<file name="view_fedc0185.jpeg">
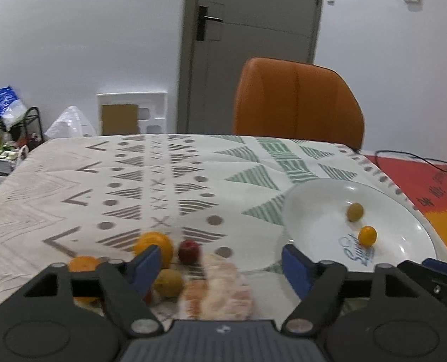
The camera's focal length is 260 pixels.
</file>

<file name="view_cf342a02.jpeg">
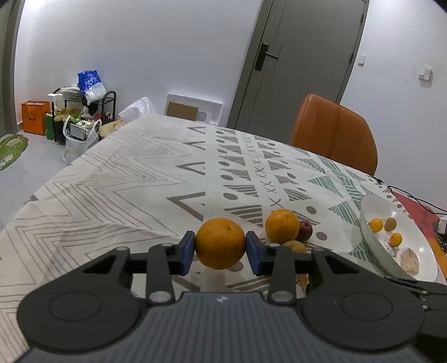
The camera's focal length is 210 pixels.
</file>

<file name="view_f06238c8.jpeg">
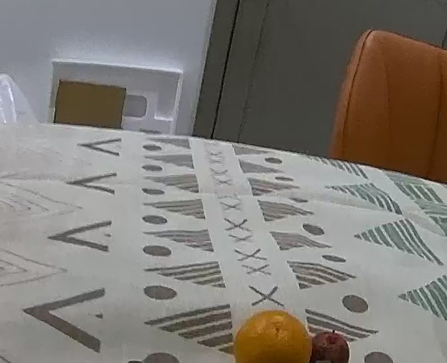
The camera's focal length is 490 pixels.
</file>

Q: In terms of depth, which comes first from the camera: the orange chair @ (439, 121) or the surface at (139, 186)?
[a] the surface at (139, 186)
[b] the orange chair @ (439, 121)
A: [a] the surface at (139, 186)
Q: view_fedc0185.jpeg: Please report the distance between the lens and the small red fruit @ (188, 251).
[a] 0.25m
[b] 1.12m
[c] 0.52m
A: [a] 0.25m
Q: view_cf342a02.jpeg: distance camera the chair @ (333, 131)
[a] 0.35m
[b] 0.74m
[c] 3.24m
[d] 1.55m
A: [b] 0.74m
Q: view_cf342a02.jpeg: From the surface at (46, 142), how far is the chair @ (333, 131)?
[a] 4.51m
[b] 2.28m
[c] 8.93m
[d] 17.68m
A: [b] 2.28m
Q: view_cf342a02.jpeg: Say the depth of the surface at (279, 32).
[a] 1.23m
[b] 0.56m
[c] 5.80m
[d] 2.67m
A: [a] 1.23m
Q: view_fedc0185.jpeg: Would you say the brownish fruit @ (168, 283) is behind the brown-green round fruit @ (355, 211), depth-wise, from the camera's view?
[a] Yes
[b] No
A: [b] No
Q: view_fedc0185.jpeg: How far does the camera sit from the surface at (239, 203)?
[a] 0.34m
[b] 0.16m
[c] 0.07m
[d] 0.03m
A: [a] 0.34m
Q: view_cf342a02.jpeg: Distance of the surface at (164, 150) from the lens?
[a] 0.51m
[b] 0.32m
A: [b] 0.32m
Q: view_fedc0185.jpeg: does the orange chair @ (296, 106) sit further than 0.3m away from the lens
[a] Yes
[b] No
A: [a] Yes
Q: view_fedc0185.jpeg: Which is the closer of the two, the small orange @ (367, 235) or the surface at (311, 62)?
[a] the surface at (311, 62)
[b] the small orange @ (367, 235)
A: [b] the small orange @ (367, 235)
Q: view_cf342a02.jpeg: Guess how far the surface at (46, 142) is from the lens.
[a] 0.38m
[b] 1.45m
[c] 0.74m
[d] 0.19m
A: [b] 1.45m
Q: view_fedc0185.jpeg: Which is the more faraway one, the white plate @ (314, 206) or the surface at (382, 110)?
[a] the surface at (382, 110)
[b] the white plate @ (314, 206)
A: [a] the surface at (382, 110)
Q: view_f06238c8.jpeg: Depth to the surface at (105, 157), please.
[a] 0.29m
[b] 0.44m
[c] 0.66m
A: [b] 0.44m
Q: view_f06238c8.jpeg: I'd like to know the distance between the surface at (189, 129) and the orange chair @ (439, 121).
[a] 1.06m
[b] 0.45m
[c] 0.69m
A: [a] 1.06m
